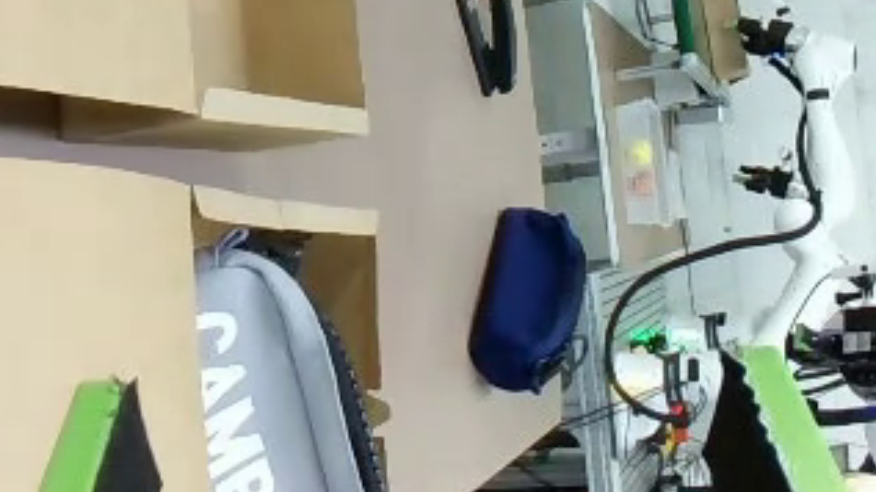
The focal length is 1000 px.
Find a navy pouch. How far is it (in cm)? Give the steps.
Position in the image: (534, 283)
Edges: (481, 289), (577, 313)
Size in pixels = sqrt((577 - 481)^2 + (313 - 289)^2) = 99 px
Real size: about 10.5 cm
Depth = focal length * real size / size in pixels = 1000 * 10.5 / 99 = 106.1 cm
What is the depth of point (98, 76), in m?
0.38
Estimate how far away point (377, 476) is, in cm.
50.4
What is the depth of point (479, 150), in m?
1.04
